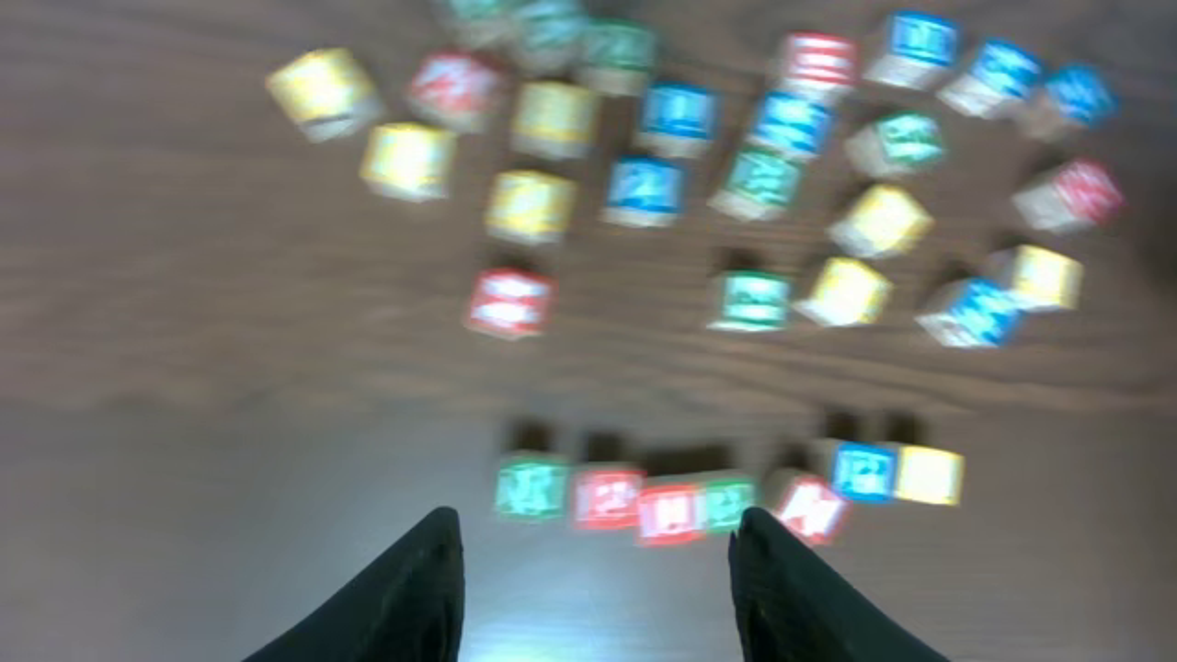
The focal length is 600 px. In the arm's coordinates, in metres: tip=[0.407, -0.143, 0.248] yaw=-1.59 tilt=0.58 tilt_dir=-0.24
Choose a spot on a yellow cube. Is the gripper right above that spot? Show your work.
Yellow cube: at (528, 212)
Where the gripper would land: (527, 434)
Error right in the picture ≈ -0.003 m
Error up in the picture ≈ 0.122 m
Picture right, in the arm's axes = (cos(yaw), sin(yaw)) = (cos(-1.59), sin(-1.59)) = (-0.019, -1.000)
Picture up, in the arm's axes = (-sin(yaw), cos(yaw)) = (1.000, -0.019)
Move = error right × picture right + error up × picture up = -0.003 × (-0.019, -1.000) + 0.122 × (1.000, -0.019) = (0.122, 0.001) m
New position = tip + move = (0.407, -0.143) + (0.122, 0.001) = (0.529, -0.142) m
Distance to move = √(0.122² + 0.001²) = 0.122 m
Lined up (within 0.02 m)? 0.122 ≥ 0.02, so no
